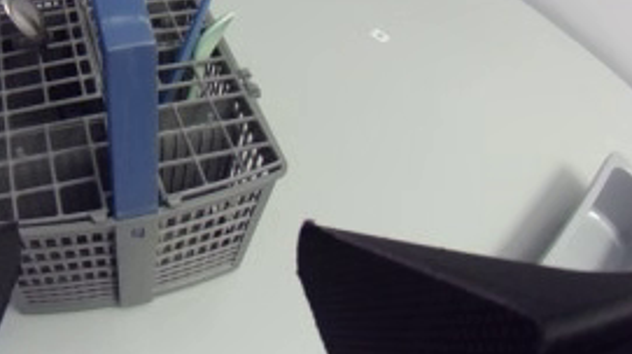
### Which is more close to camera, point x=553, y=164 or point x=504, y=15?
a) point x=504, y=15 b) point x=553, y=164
b

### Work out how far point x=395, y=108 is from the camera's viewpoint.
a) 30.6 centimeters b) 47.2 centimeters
b

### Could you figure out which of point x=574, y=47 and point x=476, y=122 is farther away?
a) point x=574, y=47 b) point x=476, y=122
a

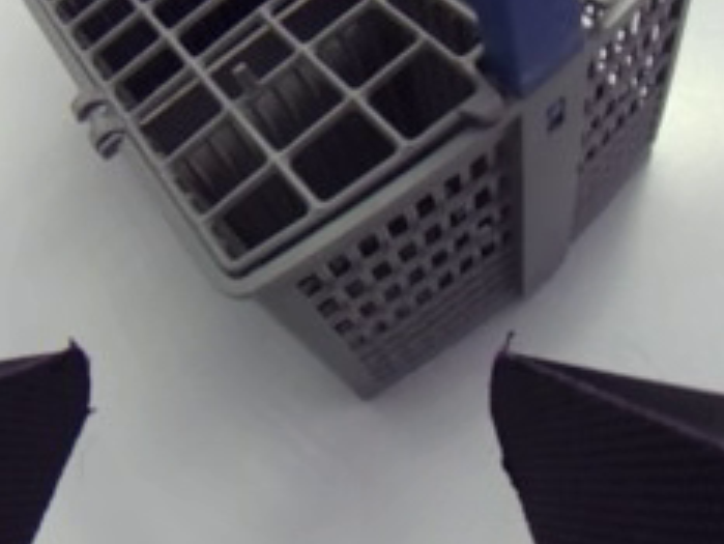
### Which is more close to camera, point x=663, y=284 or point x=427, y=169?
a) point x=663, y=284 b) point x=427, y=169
b

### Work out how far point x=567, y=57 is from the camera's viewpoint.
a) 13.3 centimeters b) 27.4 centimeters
a

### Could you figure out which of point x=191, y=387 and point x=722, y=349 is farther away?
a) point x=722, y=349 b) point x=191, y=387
b

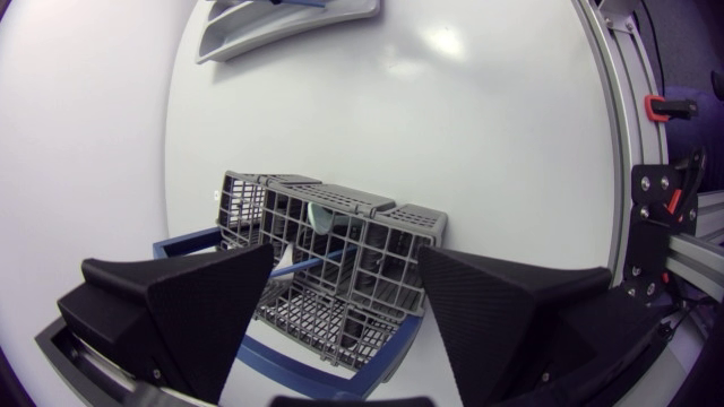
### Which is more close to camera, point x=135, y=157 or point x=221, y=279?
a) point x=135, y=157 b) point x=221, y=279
b

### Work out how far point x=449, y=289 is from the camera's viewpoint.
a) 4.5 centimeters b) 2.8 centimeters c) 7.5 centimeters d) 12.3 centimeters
c

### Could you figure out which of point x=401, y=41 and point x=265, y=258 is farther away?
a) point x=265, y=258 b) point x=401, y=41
b

